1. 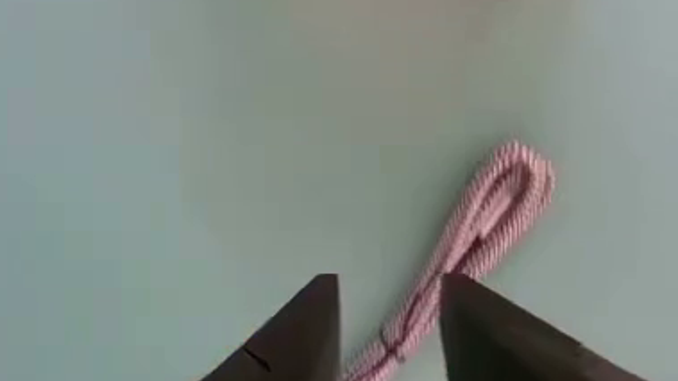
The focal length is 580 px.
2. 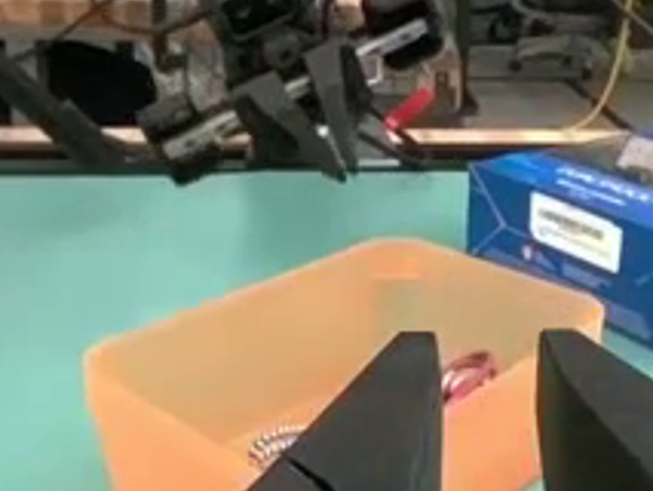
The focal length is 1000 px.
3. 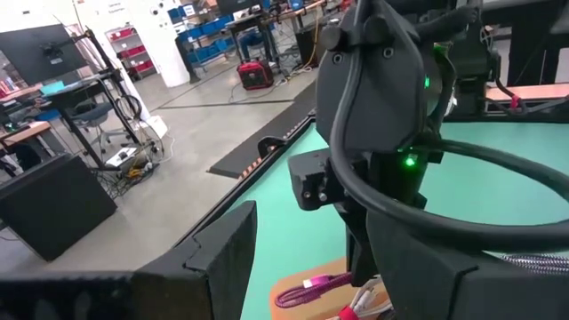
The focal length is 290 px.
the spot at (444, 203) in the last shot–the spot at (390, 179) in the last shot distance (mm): 375
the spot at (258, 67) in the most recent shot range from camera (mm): 4603
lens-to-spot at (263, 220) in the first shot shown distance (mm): 234
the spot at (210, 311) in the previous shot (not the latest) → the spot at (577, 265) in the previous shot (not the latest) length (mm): 233
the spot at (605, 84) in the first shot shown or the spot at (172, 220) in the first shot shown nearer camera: spot at (605, 84) in the first shot shown
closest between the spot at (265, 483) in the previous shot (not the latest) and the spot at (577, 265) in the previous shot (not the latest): spot at (265, 483) in the previous shot (not the latest)
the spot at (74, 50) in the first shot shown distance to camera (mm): 245
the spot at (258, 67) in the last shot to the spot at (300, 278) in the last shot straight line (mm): 4601
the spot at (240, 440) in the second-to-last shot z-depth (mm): 432
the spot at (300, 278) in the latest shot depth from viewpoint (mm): 342
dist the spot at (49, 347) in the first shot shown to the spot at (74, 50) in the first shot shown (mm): 130
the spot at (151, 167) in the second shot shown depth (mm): 781
